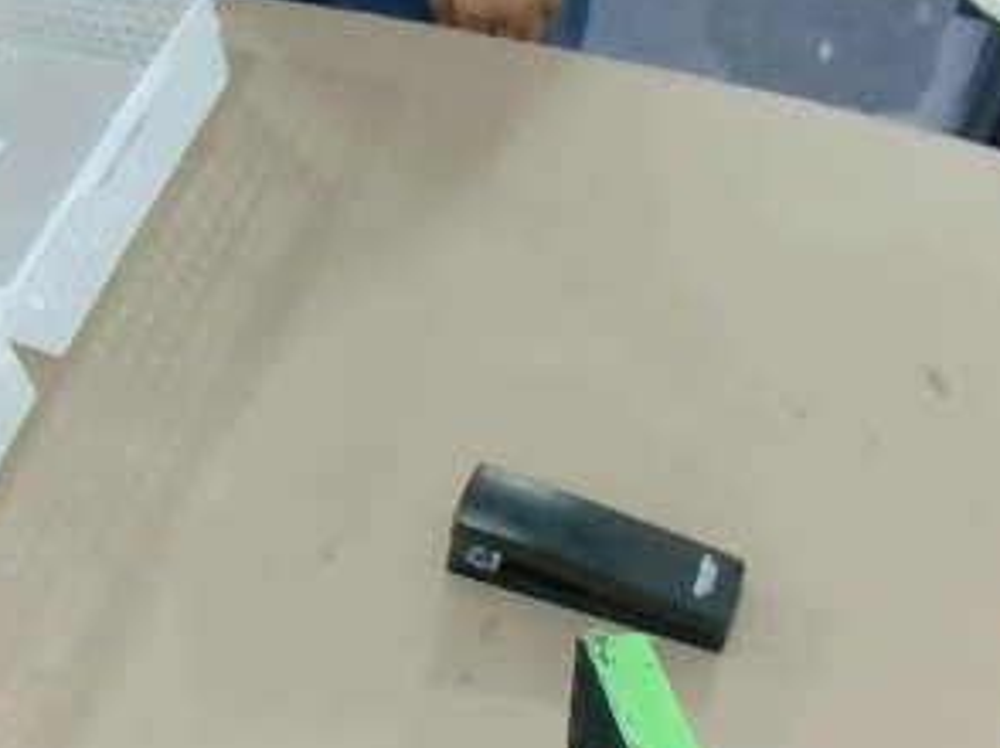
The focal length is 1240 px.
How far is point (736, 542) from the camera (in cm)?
49.0
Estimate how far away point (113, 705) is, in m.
0.508
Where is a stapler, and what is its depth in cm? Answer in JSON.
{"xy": [600, 555], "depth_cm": 45.3}
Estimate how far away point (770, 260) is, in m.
0.551
